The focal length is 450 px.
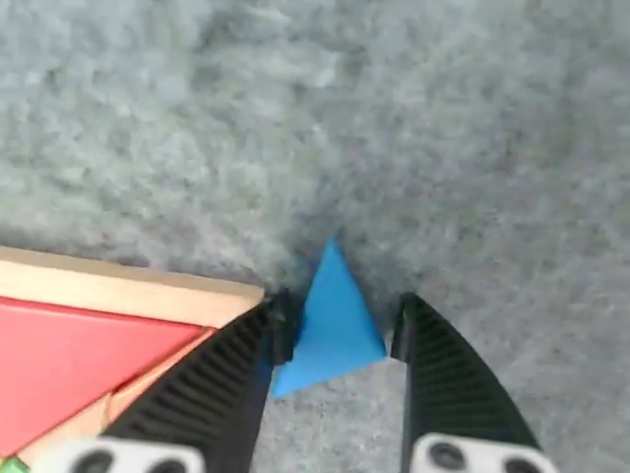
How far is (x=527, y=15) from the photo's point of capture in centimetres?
9.9

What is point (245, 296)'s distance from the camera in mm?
115

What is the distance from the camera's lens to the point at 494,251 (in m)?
0.117

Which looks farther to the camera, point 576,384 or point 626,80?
point 576,384

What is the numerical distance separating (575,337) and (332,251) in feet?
0.242

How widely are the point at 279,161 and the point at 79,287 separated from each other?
0.059 metres

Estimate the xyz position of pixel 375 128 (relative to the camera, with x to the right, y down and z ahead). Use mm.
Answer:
(16, -25, 107)

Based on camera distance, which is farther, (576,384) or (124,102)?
(576,384)

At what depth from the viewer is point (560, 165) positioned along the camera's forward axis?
11.0 cm

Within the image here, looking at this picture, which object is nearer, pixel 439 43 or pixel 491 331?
pixel 439 43

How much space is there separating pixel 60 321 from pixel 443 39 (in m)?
0.115

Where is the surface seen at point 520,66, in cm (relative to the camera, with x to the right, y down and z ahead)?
(4.8, -3.8, 10.3)

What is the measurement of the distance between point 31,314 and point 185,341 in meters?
0.039

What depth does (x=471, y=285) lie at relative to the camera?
0.394 ft

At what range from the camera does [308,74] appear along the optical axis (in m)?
0.103

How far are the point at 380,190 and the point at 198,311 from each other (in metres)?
0.056

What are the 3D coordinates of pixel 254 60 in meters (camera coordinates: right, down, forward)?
(-0.013, -0.039, 0.102)

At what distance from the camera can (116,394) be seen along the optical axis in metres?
0.121

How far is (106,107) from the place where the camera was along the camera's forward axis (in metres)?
0.105

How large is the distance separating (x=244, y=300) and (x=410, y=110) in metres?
0.062

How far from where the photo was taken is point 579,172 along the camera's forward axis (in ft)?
0.362
